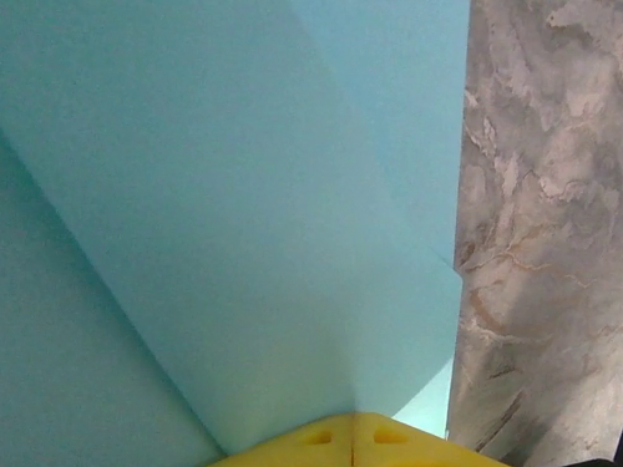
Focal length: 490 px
Point (59, 208) is how far from the camera? Give it in millimeters.
roughly 54 millimeters

Point (160, 293) is how far from the camera? Give it in millimeters.
roughly 62 millimeters

Point (203, 169) is how far from the camera? Give it in millimeters.
roughly 62 millimeters

Point (562, 65) is how far from the camera? Give it in millimeters.
roughly 109 millimeters

Point (505, 66) is how far from the camera? Give it in millimeters.
roughly 96 millimeters

Point (150, 391) is how far from the camera? Give it in millimeters.
roughly 65 millimeters

